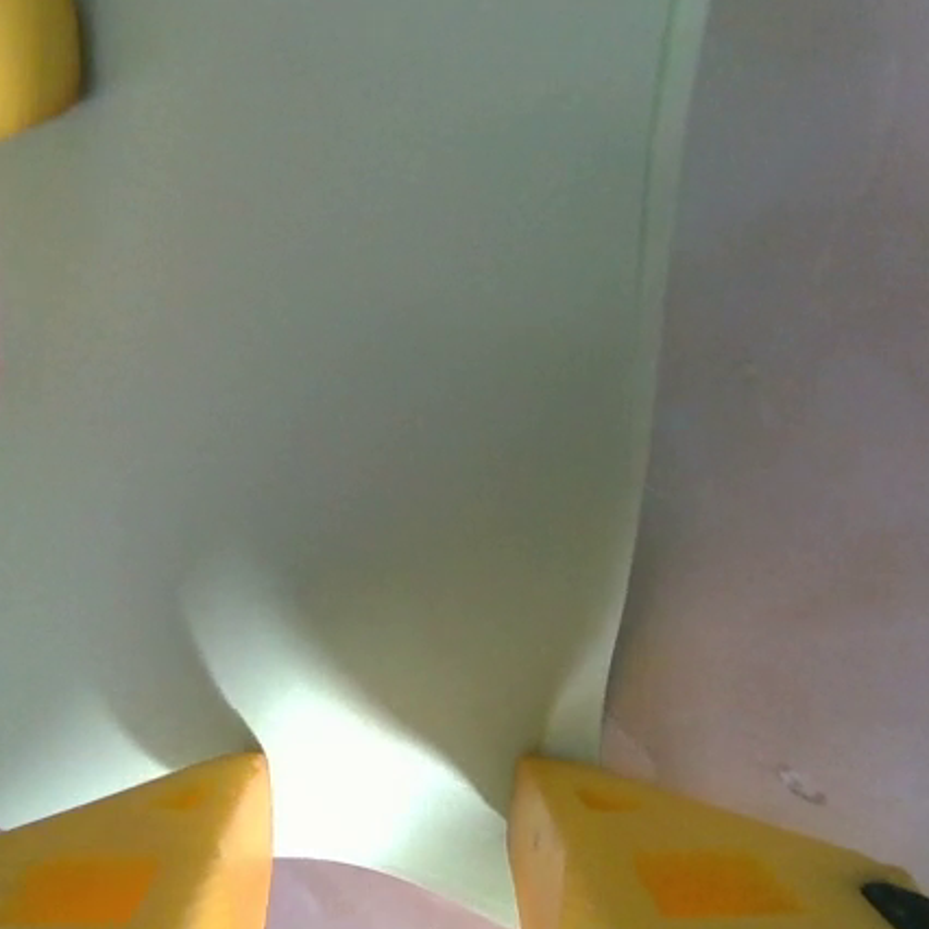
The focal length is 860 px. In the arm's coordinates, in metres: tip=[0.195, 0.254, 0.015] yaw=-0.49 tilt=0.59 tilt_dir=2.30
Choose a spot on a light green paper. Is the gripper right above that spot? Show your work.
Light green paper: at (332, 262)
Spot straight below the gripper: (421, 775)
Offset right in the picture ≈ -0.012 m
Offset up in the picture ≈ 0.057 m
Picture right, in the arm's axes = (cos(yaw), sin(yaw)) = (cos(-0.49), sin(-0.49)) = (0.882, -0.471)
Picture up, in the arm's axes = (-sin(yaw), cos(yaw)) = (0.471, 0.882)
Move = offset right × picture right + offset up × picture up = -0.012 × (0.882, -0.471) + 0.057 × (0.471, 0.882) = (0.016, 0.056) m
New position = tip + move = (0.195, 0.254) + (0.016, 0.056) = (0.211, 0.310) m
Length of the move = √(0.016² + 0.056²) = 0.058 m
Lined up (within 0.02 m)? 0.058 ≥ 0.02, so no
